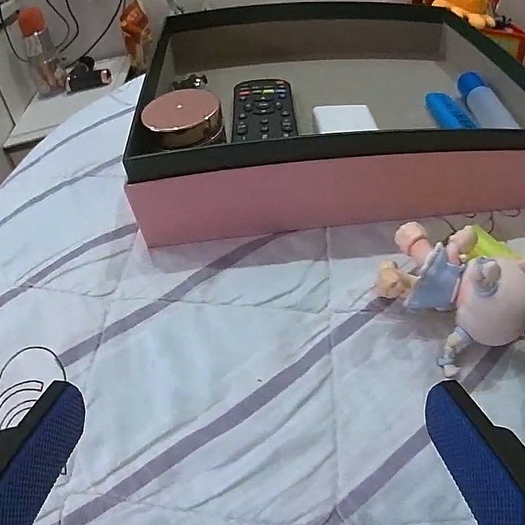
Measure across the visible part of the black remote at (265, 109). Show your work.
Actual size ≈ 4.2 cm
Opposite edges: (233, 112), (293, 107)
Size in the image = sqrt((293 - 233)^2 + (112 - 107)^2) = 60 px
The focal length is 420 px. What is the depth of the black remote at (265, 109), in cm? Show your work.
Depth = focal length * actual size / size in the image = 420 * 4.2 / 60 = 29.4 cm
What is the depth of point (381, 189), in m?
0.208
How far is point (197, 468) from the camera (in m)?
0.147
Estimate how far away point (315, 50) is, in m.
0.354
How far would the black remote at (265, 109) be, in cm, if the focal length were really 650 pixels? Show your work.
Depth = focal length * actual size / size in the image = 650 * 4.2 / 60 = 45.5 cm
